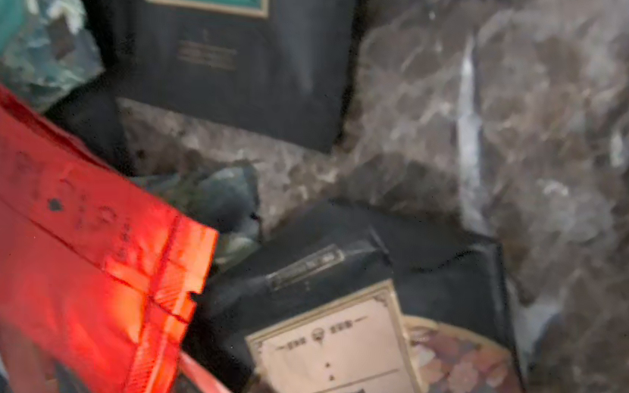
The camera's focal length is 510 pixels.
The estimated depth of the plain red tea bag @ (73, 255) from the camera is 12.2 cm.
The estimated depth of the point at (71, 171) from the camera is 12.5 cm.
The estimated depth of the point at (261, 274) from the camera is 11.1 cm.
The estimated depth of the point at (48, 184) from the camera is 12.9 cm.
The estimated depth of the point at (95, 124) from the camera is 14.5 cm.
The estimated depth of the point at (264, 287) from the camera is 11.0 cm.
